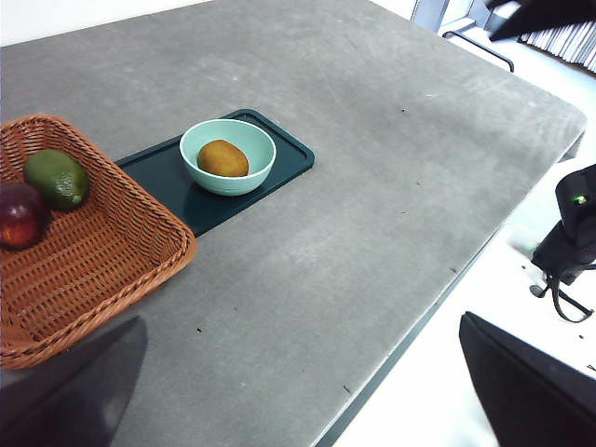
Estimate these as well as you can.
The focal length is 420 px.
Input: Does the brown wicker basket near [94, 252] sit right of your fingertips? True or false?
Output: False.
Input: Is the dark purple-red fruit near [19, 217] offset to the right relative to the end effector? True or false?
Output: False.
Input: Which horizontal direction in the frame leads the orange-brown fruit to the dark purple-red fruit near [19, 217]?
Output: Left.
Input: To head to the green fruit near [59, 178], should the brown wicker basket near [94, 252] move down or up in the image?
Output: Up.
